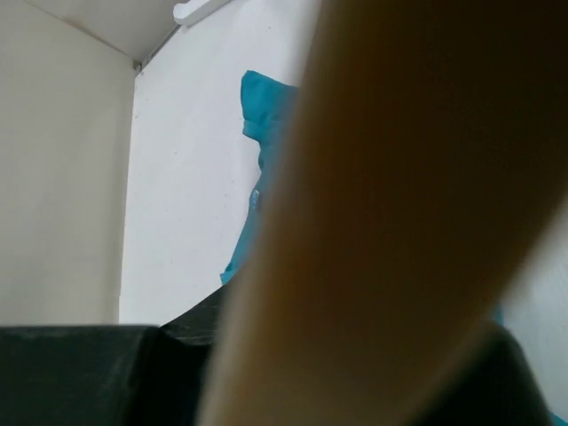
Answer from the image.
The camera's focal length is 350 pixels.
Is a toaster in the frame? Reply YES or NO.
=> NO
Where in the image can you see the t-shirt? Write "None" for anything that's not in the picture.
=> 263,106
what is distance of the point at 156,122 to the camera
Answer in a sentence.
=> The depth is 62.9 centimeters.
